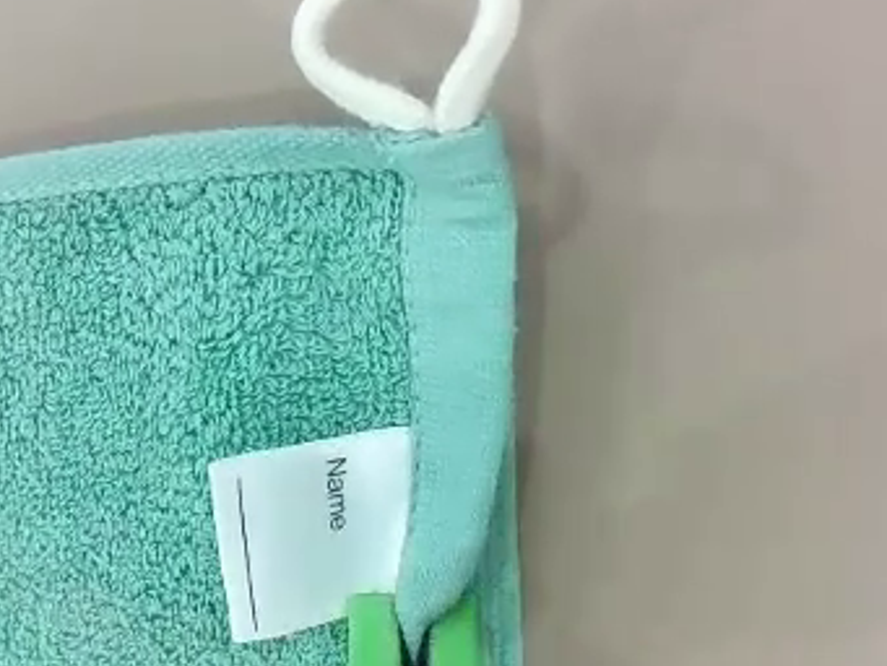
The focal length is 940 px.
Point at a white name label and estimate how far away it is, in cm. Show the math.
Pixel: (310, 532)
Endpoints: (220, 550), (408, 521)
Apparent span = sqrt((408 - 220)^2 + (550 - 521)^2) = 190 px
Physical span ≈ 2.9 cm
Depth = focal length * physical span / apparent span = 940 * 2.9 / 190 = 14.3 cm
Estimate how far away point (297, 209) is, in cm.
13.6
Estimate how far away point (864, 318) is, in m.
0.137
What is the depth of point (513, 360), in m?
0.135
